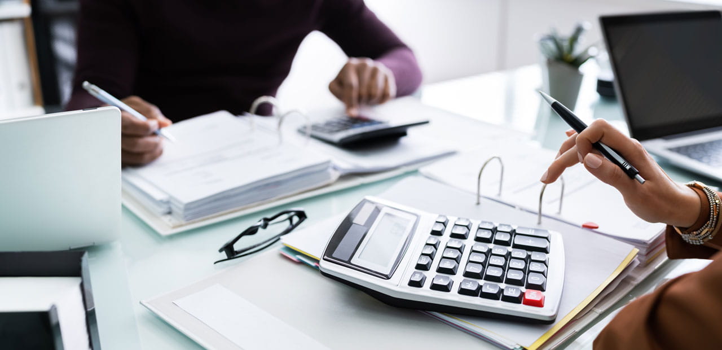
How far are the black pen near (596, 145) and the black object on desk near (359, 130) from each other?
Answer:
about 37.5 cm
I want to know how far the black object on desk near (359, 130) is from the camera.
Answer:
about 108.3 cm
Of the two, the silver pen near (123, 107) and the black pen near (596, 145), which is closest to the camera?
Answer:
the black pen
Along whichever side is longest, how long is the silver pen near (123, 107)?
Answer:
about 12.1 cm
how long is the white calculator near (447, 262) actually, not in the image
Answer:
about 20.0 cm
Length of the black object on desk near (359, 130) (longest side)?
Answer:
about 16.0 cm
